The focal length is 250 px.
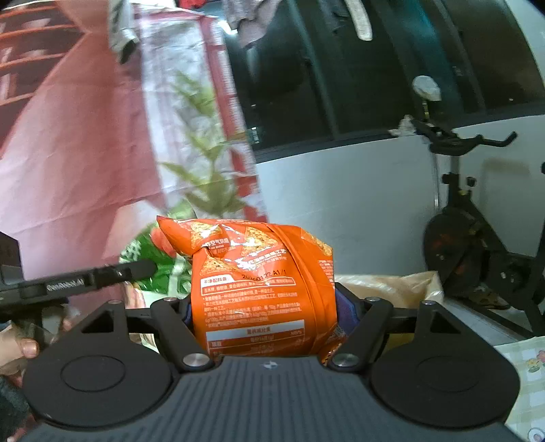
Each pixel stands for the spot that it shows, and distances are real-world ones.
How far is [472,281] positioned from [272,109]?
1455 millimetres

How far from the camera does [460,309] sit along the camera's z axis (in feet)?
3.590

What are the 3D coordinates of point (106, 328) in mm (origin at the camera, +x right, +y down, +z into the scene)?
(-58, 37, 71)

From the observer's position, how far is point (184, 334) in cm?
6.8

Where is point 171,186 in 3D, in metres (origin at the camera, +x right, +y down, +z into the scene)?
(-0.284, -0.112, 0.691)

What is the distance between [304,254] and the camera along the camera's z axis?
117 millimetres

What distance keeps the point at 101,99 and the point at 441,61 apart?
6.233ft

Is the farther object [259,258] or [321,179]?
[321,179]

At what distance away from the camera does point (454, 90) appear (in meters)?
1.153

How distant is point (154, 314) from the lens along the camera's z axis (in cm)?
7.9

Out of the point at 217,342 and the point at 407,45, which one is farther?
the point at 407,45

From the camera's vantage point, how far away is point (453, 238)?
1.048 meters

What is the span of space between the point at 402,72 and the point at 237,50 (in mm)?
1144

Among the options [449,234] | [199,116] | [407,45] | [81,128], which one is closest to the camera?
[81,128]

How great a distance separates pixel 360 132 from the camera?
54.91 inches

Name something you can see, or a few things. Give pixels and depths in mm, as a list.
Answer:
- orange bag [262,289]: 100 mm

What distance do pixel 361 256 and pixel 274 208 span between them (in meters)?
0.564

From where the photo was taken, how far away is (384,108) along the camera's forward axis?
1.427 meters
